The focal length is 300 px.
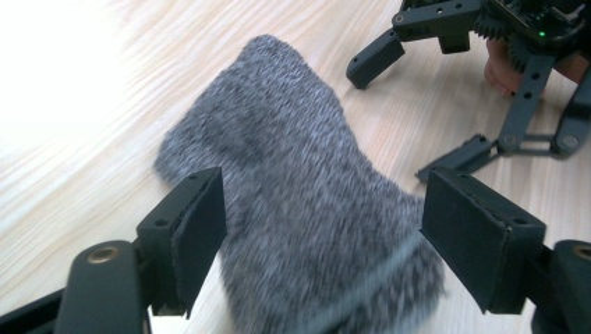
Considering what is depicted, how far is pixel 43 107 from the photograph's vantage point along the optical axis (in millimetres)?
176

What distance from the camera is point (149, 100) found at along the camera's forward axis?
0.622 ft

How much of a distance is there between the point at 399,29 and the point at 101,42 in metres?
0.204

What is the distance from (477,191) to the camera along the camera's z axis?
0.243 ft

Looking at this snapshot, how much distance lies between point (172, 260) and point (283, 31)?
0.730ft

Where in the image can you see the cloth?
(305,188)

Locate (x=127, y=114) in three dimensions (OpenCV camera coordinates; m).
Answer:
(-0.101, -0.032, 0.181)

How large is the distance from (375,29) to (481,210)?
0.238 m

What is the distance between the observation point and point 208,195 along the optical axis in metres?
0.084

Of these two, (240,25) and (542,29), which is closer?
(542,29)

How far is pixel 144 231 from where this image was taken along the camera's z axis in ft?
0.207

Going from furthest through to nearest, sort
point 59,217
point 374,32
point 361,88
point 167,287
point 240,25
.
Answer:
1. point 374,32
2. point 240,25
3. point 361,88
4. point 59,217
5. point 167,287

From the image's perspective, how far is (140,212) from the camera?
15.3 centimetres

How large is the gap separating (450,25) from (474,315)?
16.2 centimetres

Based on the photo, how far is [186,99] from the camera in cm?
19.4

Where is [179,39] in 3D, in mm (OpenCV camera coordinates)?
(-86, -94, 222)

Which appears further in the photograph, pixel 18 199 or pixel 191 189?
pixel 18 199

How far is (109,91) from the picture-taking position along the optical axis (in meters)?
0.189
